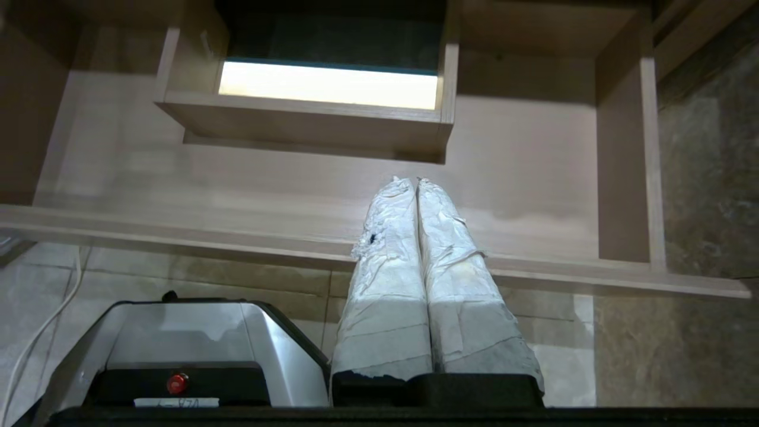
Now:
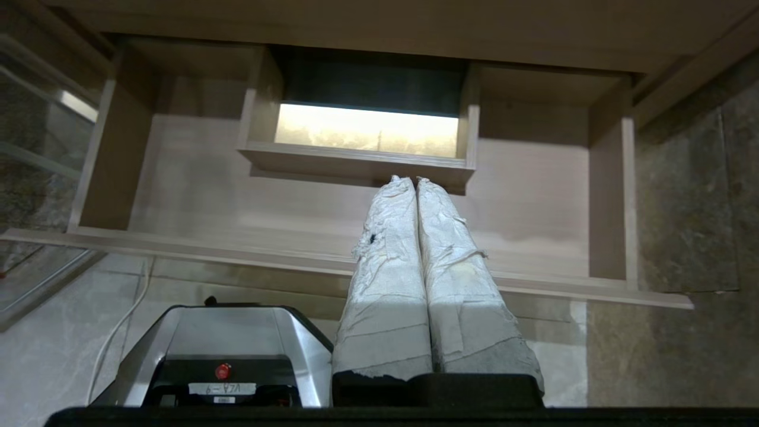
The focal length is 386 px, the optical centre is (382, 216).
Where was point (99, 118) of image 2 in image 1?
out of view
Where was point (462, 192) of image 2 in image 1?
[442, 161]
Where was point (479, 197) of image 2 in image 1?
[459, 166]
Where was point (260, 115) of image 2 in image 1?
[192, 66]
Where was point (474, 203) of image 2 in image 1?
[455, 176]
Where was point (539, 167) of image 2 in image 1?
[536, 130]
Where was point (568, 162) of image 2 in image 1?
[571, 124]
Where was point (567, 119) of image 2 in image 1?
[569, 73]
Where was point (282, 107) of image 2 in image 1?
[227, 63]
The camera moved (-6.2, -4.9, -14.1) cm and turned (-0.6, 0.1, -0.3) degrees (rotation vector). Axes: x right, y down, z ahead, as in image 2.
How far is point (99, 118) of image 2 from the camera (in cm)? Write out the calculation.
In image 1: out of view, so can't triangulate
Depth by eye ~ 67.9 cm
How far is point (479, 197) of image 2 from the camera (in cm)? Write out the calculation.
In image 1: (459, 166)
Lens distortion: small
Without the rotation = (459, 166) rotated by (0.6, -0.1, 0.3) degrees = (459, 162)
Shift in y = 162 - 197 = -35 px
Pixels from centre = 162 - 216 = -54 px
Depth = (focal length * move down - pixels from centre * move ahead) / shift = (386 * (-4.9) - (-54) * (-14.1)) / (-35) = (-1891.4 - 761.4) / (-35) = -2652.8 / (-35) = 75.8 cm
